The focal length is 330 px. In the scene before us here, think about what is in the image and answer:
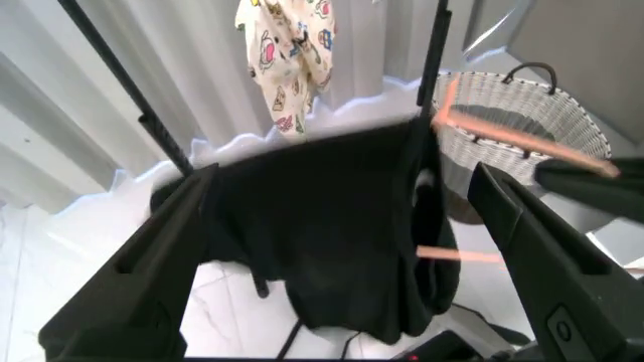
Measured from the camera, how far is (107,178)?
4.358ft

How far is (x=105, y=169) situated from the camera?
4.224 feet

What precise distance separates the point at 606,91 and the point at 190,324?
6.401ft

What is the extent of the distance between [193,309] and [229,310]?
12.8 cm

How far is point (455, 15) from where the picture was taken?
51.60 inches

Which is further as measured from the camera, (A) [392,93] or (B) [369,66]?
(A) [392,93]

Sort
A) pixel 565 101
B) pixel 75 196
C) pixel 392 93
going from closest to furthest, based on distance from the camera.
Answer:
1. pixel 565 101
2. pixel 75 196
3. pixel 392 93

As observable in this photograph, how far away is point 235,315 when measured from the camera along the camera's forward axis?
3.723 feet

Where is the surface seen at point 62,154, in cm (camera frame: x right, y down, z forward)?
(-91.2, -10.1, 115.1)

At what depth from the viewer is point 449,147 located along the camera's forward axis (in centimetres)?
99.4

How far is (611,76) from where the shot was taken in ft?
4.592

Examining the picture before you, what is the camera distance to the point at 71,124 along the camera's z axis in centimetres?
109.6

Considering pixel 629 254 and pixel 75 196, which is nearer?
pixel 629 254

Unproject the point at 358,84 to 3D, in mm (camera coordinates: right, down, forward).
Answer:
(165, -418, 1401)

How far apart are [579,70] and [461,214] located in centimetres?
96.4

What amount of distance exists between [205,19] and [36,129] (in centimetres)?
66.3

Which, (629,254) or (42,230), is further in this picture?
(42,230)

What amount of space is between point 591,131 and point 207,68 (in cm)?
122.0

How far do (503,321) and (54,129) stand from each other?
1.614 m

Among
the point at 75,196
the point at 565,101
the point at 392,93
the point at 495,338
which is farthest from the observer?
the point at 392,93

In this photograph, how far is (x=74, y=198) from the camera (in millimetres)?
1292

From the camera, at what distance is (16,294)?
1219 mm

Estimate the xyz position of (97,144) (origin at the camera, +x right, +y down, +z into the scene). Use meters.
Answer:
(-0.805, -0.139, 1.173)
